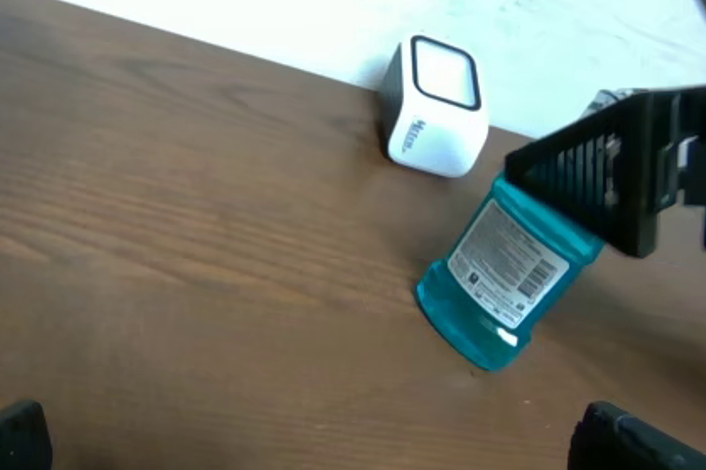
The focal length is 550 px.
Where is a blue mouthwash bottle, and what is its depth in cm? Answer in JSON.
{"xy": [488, 289], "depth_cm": 32.9}
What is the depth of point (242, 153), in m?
0.44
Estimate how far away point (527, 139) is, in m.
0.68
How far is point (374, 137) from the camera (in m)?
0.54
